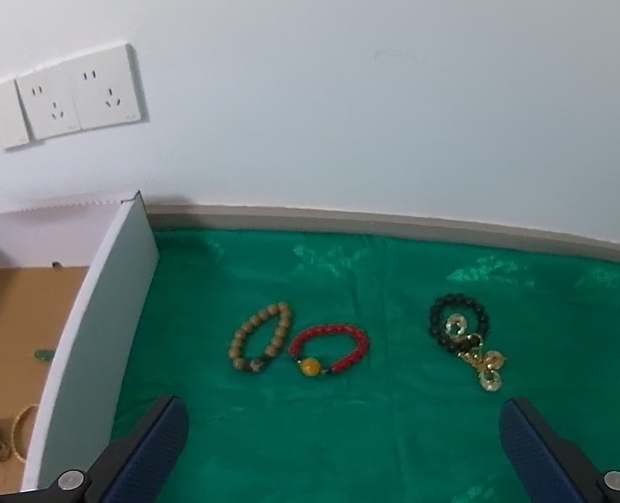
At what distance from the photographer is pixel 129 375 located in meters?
0.335

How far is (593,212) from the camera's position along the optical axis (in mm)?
407

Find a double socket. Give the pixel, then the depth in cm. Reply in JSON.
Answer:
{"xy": [76, 96], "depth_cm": 33.8}

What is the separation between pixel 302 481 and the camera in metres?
0.269

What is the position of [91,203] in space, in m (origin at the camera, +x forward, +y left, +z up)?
(0.374, 0.243, 0.058)

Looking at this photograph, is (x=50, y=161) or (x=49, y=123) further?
(x=50, y=161)

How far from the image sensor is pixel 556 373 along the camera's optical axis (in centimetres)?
32.8

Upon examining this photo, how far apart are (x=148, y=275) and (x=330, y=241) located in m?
0.214

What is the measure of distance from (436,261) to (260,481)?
0.305m

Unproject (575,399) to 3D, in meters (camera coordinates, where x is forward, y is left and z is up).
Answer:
(0.305, -0.274, -0.148)

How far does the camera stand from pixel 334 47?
317mm

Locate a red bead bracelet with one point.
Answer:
(330,350)

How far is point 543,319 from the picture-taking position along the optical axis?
0.379 meters

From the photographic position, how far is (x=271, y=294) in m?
0.407

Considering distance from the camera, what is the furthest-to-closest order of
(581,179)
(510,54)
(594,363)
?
1. (581,179)
2. (594,363)
3. (510,54)

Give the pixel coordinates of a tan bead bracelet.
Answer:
[262, 338]

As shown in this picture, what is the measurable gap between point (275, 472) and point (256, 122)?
32.8 centimetres

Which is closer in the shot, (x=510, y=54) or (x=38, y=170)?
(x=510, y=54)

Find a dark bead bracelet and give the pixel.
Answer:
(460, 322)

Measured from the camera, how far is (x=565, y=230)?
1.423 feet

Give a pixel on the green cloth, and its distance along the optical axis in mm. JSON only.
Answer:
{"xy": [345, 500], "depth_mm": 256}

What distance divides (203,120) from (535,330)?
427 millimetres
